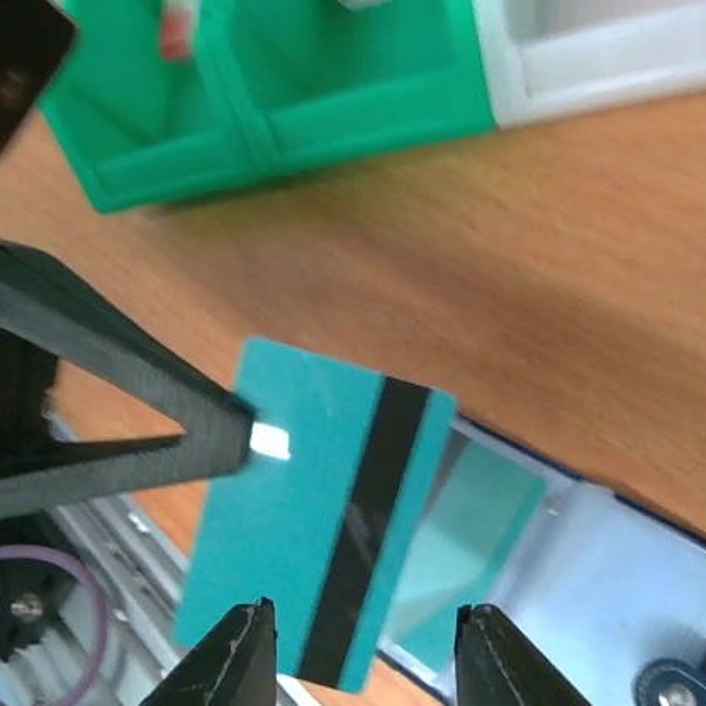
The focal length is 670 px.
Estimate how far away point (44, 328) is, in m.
0.146
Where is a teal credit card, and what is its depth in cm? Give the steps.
Position in the image: (309, 526)
Endpoints: (208, 487), (408, 544)
Apparent size = √((408 − 208)² + (544 − 487)²) = 208 px
Actual size ≈ 5.2 cm
Depth = focal length × actual size / apparent size = 670 × 5.2 / 208 = 16.8 cm
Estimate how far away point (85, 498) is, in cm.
15.7
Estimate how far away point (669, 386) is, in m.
0.248
